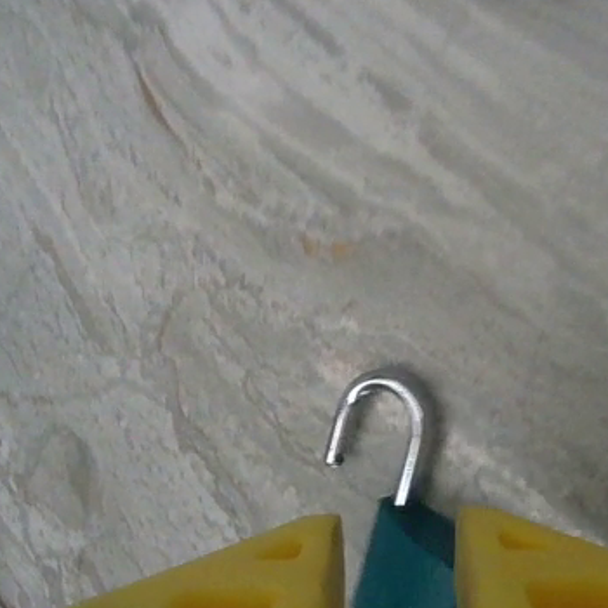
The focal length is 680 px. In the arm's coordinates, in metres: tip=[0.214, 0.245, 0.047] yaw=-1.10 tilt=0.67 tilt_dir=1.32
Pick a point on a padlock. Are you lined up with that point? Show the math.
Padlock: at (403, 600)
Spot straight below the gripper: (499, 476)
Offset right in the image ≈ -0.014 m
Offset up in the image ≈ -0.021 m
Image right, in the arm's axes = (cos(yaw), sin(yaw)) = (cos(-1.10), sin(-1.10)) = (0.454, -0.891)
Image up, in the arm's axes = (-sin(yaw), cos(yaw)) = (0.891, 0.454)
Move = offset right · image right + offset up · image up = -0.014 · (0.454, -0.891) + (-0.021) · (0.891, 0.454) = (-0.025, 0.003) m
New position = tip + move = (0.214, 0.245) + (-0.025, 0.003) = (0.189, 0.248) m
Length of the move = √((-0.025)² + 0.003²) = 0.025 m
Lined up (within 0.02 m)? 0.025 ≥ 0.02, so no
